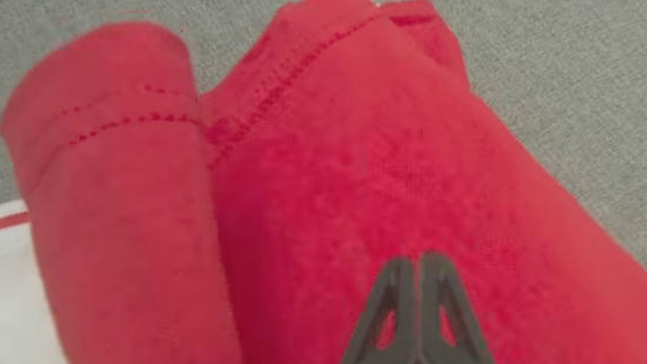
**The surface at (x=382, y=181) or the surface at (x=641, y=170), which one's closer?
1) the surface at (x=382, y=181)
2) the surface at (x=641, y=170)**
1

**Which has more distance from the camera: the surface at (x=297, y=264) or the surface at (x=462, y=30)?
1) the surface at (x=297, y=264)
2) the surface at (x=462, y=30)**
2

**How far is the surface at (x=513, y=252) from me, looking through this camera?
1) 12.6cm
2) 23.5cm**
1

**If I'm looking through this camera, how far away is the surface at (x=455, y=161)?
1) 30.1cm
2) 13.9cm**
2

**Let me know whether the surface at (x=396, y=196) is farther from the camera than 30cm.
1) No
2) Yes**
1

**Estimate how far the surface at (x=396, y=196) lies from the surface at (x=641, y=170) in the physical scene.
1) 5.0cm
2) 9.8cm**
2

